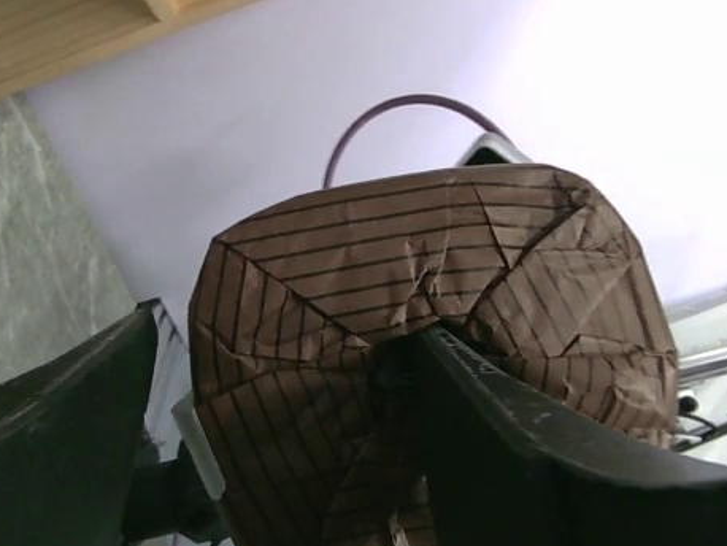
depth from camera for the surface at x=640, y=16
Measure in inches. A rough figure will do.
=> 26 inches
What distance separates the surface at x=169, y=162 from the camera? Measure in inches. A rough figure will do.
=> 27 inches
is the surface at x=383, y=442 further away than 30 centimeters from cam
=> no
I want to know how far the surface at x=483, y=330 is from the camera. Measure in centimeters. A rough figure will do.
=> 14 centimeters
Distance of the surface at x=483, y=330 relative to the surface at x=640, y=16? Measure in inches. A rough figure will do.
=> 25 inches
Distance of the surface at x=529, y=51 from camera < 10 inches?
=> no
